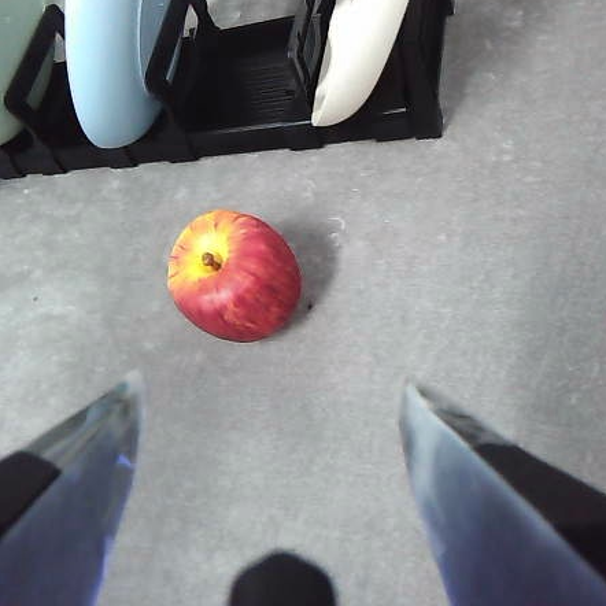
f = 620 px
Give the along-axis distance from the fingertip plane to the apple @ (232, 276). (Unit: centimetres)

The apple @ (232, 276): 18 cm.

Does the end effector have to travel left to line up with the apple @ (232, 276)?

yes

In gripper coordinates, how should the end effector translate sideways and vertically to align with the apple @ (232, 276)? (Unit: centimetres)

Shift 2 cm to the left and 4 cm down.

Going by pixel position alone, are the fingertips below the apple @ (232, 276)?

Yes.

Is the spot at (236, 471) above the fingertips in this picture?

No.

